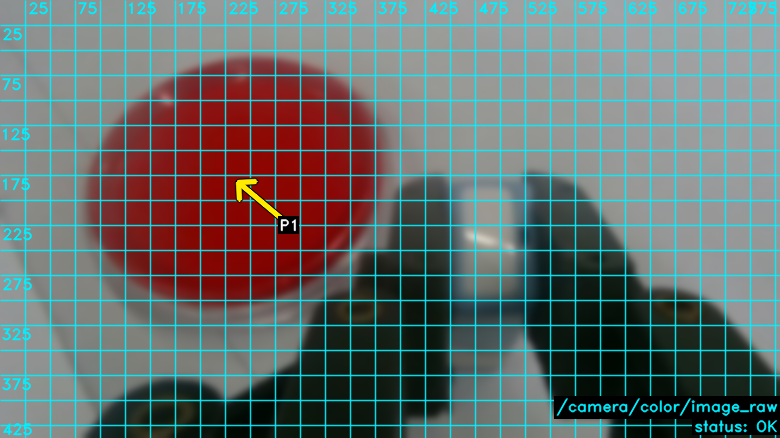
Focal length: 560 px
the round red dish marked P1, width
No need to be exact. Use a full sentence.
A grasp on the round red dish marked P1 requires a jaw opening of about 8 cm.
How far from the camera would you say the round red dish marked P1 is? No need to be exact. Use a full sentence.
The distance from the camera to the round red dish marked P1 comes out to 15 cm.
